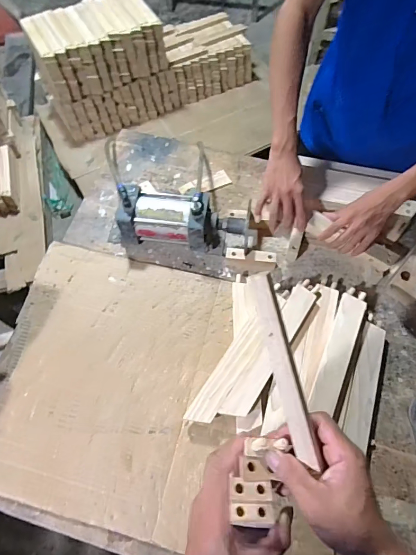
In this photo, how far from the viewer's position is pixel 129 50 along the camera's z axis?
164.8 centimetres

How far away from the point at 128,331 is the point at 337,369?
0.405 meters

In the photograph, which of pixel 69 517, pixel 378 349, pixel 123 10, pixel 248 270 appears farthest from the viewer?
pixel 123 10

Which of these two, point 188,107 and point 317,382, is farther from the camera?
point 188,107

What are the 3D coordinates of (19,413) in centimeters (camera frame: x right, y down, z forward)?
(-34.7, 25.0, 69.7)

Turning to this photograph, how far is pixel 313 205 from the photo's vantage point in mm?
801

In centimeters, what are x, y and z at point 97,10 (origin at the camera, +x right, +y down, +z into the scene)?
(-48.2, -116.1, 164.9)

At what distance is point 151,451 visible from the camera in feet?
2.193

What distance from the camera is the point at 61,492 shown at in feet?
2.110

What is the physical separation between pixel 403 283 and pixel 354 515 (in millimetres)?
505

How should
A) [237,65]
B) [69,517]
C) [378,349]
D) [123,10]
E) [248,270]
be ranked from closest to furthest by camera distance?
1. [69,517]
2. [378,349]
3. [248,270]
4. [123,10]
5. [237,65]

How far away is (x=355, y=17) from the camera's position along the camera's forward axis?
724mm

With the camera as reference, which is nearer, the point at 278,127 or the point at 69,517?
the point at 69,517

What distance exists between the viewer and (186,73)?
6.201 feet

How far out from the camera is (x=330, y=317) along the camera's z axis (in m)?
0.744

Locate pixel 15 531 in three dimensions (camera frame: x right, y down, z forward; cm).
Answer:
(-60.8, 80.4, 119.9)

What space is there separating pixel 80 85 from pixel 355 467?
1.780m

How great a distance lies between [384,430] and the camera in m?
0.684

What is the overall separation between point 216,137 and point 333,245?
158.1 centimetres

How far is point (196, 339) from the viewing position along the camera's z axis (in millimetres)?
754

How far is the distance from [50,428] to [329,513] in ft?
1.706

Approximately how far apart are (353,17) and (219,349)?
68.9 centimetres

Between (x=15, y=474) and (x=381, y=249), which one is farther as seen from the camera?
(x=381, y=249)
